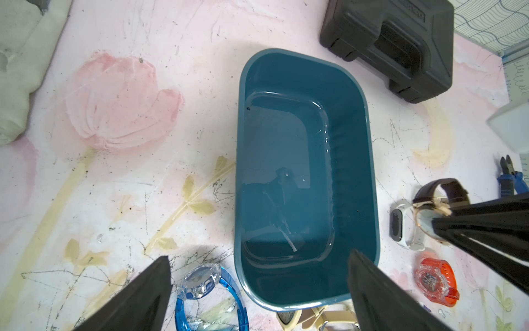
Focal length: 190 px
In the left-right direction, the blue watch is displaced from the claw by 5.2 cm to the left.
To be aimed dead at the blue watch, I should move in my camera view down.
